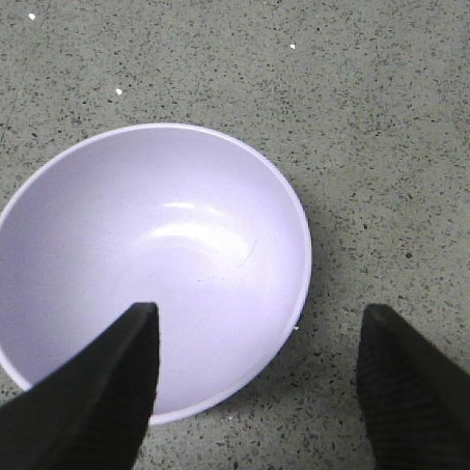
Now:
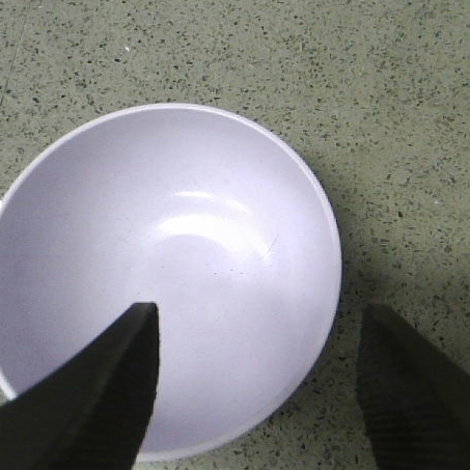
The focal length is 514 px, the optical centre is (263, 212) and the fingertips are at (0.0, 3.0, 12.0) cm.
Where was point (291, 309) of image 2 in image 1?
[267, 309]
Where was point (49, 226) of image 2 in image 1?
[47, 234]
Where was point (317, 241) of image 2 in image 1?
[292, 248]
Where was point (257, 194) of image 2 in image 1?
[238, 205]
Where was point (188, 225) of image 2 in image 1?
[175, 235]
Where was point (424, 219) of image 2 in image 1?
[387, 230]
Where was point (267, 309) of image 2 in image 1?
[246, 310]
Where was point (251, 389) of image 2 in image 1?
[230, 378]
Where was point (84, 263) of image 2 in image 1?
[79, 269]
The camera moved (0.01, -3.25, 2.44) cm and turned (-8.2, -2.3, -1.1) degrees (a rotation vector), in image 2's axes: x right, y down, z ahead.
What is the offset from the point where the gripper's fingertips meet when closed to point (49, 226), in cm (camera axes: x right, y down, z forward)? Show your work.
In image 1: (47, 234)
Lens distortion: small
Without the rotation = (47, 234) rotated by (8.2, 2.3, 1.1) degrees = (70, 157)
Disparity in y = 157 - 226 = -69 px
Pixels from centre = 157 - 212 = -55 px
Depth = (focal length * move down - pixels from centre * move ahead) / disparity = (514 * (-3.25) - (-55) * 2.44) / (-69) = (-1670.5 - (-134.2)) / (-69) = -1536.3 / (-69) = 22.3 cm
Right of the camera = (x - centre x) * depth / focal length = (49 - 263) * 22.3 / 514 = -9.3 cm
Down from the camera = (y - centre y) * depth / focal length = (226 - 212) * 22.3 / 514 = 0.6 cm
Offset = (right, down, depth) - fingertips = (-9.3, 0.6, 22.3) - (0.0, 3.0, 12.0) = (-9.3, -2.4, 10.3) cm
Between the fingers? no
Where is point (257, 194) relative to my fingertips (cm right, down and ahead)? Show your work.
In image 1: (238, 205)
Lens distortion: small
Without the rotation = (238, 205) rotated by (8.2, 2.3, 1.1) degrees = (259, 131)
Disparity in y = 131 - 194 = -63 px
Pixels from centre = 131 - 212 = -81 px
Depth = (focal length * move down - pixels from centre * move ahead) / disparity = (514 * (-3.25) - (-81) * 2.44) / (-63) = (-1670.5 - (-197.64)) / (-63) = -1472.86 / (-63) = 23.4 cm
Right of the camera = (x - centre x) * depth / focal length = (257 - 263) * 23.4 / 514 = -0.3 cm
Down from the camera = (y - centre y) * depth / focal length = (194 - 212) * 23.4 / 514 = -0.8 cm
Offset = (right, down, depth) - fingertips = (-0.3, -0.8, 23.4) - (0.0, 3.0, 12.0) = (-0.3, -3.8, 11.4) cm
Between the fingers? no
